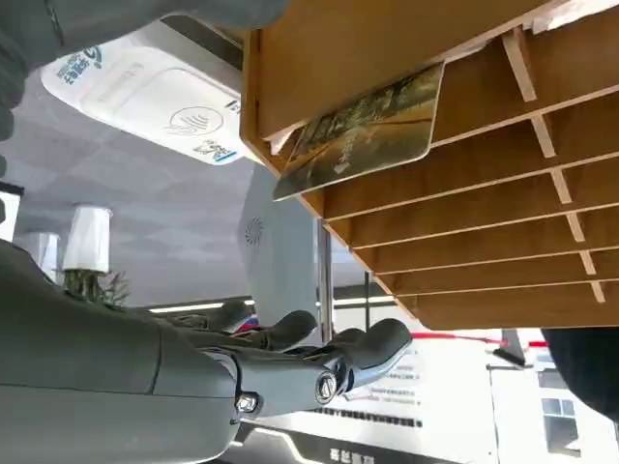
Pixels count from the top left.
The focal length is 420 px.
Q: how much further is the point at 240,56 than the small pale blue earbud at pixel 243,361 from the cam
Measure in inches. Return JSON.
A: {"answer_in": null}
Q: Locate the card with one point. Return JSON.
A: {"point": [358, 130]}
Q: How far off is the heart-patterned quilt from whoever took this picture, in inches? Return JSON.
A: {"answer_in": null}
